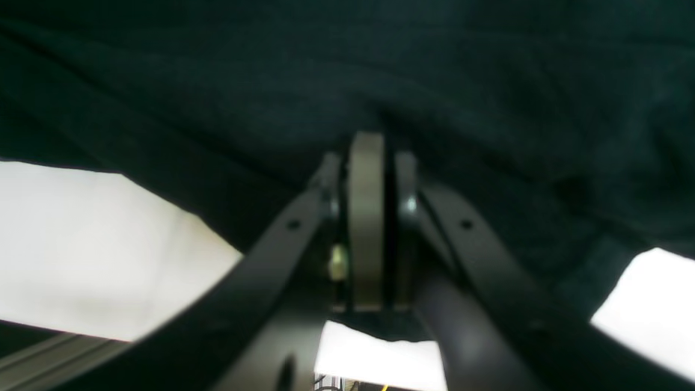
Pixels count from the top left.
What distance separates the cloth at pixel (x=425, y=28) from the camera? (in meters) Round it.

approximately 0.15 meters

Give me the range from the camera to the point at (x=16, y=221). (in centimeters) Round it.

approximately 20 centimeters

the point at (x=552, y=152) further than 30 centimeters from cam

no

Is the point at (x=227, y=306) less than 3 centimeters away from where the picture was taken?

no

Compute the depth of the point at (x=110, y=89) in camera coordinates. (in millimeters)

approximately 157 millimeters

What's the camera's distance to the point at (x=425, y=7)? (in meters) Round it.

approximately 0.15 meters

